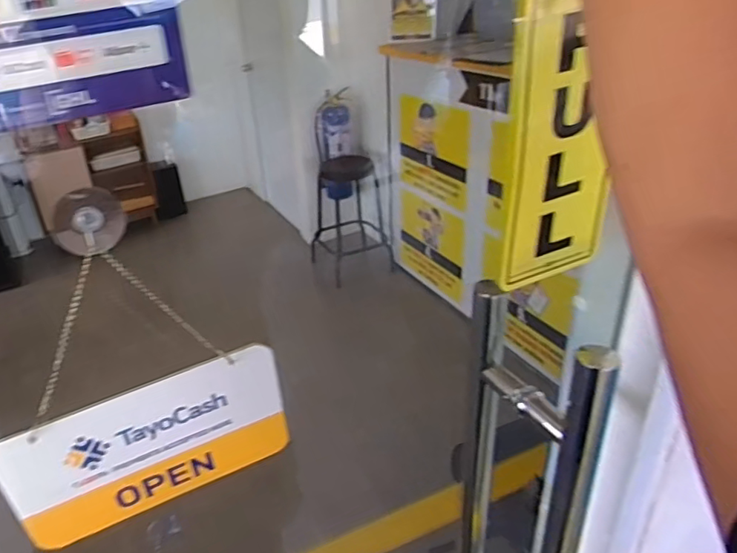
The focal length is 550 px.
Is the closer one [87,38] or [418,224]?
[87,38]

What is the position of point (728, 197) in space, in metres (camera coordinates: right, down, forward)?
(0.141, -0.033, 0.254)

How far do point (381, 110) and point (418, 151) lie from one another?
1.049ft

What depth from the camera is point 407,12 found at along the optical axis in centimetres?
256.6

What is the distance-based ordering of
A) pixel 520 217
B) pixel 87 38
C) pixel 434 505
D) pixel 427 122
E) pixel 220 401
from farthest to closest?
pixel 427 122 → pixel 434 505 → pixel 520 217 → pixel 220 401 → pixel 87 38

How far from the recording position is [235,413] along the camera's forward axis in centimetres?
41.6

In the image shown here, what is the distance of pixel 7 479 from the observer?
33.4cm

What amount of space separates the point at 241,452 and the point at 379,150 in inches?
102.96

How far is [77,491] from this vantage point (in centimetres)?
36.7

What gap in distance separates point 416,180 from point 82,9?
2526 millimetres

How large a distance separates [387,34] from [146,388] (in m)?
2.61

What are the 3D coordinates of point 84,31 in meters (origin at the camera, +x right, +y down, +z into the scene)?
(-0.144, -0.125, 0.253)

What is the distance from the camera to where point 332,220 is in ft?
9.77

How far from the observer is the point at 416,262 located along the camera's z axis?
2931mm

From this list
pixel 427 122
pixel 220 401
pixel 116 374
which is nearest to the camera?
pixel 116 374

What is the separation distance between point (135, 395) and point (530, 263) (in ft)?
1.06

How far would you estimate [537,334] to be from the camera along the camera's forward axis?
90.96 inches

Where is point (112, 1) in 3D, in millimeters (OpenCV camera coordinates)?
(-129, -139, 252)

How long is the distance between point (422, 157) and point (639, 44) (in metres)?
2.45

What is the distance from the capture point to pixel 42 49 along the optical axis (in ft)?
0.81

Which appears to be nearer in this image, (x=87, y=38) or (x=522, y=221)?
(x=87, y=38)

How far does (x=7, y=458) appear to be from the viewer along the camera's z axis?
0.33 m

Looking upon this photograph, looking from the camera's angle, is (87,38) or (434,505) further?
(434,505)
